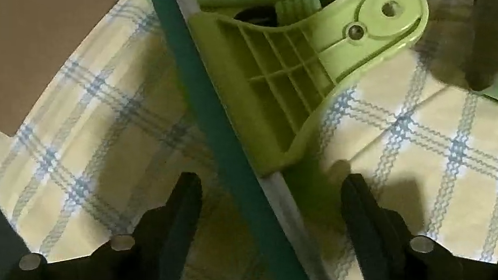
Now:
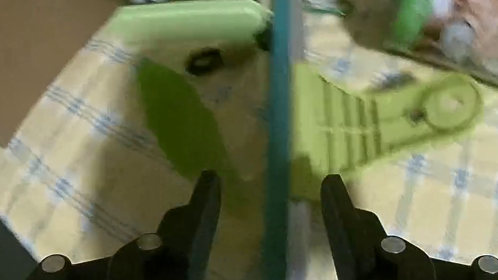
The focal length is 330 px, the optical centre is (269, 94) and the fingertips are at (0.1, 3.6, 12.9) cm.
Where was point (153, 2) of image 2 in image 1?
out of view
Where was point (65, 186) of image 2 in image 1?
[81, 188]
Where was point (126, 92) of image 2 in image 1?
[160, 70]
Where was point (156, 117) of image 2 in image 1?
[197, 104]
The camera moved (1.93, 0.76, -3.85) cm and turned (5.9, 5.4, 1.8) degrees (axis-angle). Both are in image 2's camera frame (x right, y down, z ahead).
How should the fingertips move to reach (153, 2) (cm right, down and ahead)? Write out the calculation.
In image 1: out of view, so can't triangulate
Depth ≈ 20.9 cm
Right of the camera ≈ -7.9 cm
Down from the camera ≈ -6.3 cm
From the fingertips = (right, down, depth) − fingertips = (-7.9, -6.3, 20.9) − (0.1, 3.6, 12.9) = (-8.0, -9.9, 8.0) cm
Would the fingertips close on that exact spot? no
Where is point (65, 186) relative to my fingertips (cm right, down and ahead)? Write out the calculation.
In image 1: (81, 188)
Lens distortion: large, but it mostly cancels out here
With the camera's turn undone = (81, 188) rotated by (-5.9, -5.4, -1.8) degrees = (33, 240)
Disparity in y = 240 − 186 = 54 px
Pixels from centre = 240 − 94 = 146 px
Depth = (focal length × move down − pixels from centre × move ahead) / disparity = (330 × 0.76 − 146 × (-3.85)) / 54 = (250.8 − (-562.1)) / 54 = 812.9 / 54 = 15.1 cm
Right of the camera ≈ -11.2 cm
Down from the camera ≈ 5.0 cm
From the fingertips = (right, down, depth) − fingertips = (-11.2, 5.0, 15.1) − (0.1, 3.6, 12.9) = (-11.3, 1.4, 2.2) cm
Would the fingertips close on that exact spot? no
